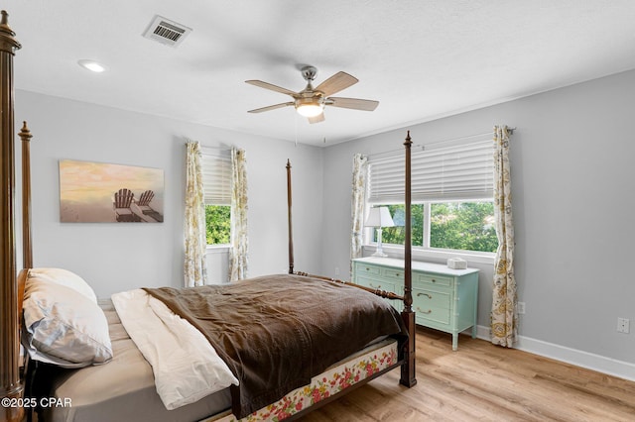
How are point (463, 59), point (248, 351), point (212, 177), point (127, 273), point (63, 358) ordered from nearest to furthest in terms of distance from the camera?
point (63, 358)
point (248, 351)
point (463, 59)
point (127, 273)
point (212, 177)

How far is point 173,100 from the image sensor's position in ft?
11.0

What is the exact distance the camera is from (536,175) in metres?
3.14

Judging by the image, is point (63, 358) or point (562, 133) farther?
point (562, 133)

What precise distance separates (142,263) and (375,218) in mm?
3010

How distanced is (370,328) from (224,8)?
229cm

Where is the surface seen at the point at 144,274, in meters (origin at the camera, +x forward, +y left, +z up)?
(3.76, 2.08, -0.77)

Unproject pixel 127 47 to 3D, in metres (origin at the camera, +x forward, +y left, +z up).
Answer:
(2.29, 1.40, 1.21)

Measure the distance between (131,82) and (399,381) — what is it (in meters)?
3.56

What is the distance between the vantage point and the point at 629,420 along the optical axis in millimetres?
2076

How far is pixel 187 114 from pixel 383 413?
3704mm

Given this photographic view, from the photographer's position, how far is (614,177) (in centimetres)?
270

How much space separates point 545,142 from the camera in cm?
309

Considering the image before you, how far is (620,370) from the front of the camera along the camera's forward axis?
2621 millimetres

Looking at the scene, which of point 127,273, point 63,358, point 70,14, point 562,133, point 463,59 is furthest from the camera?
point 127,273

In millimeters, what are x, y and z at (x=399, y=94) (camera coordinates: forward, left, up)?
(3197, -839, 1195)

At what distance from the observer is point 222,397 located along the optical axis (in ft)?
5.04

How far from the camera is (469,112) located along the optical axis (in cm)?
364

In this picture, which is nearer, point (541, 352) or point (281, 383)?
point (281, 383)

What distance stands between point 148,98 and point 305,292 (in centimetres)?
264

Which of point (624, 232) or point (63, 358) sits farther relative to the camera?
point (624, 232)

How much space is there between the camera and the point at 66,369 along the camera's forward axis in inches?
53.6

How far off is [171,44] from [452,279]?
10.7ft
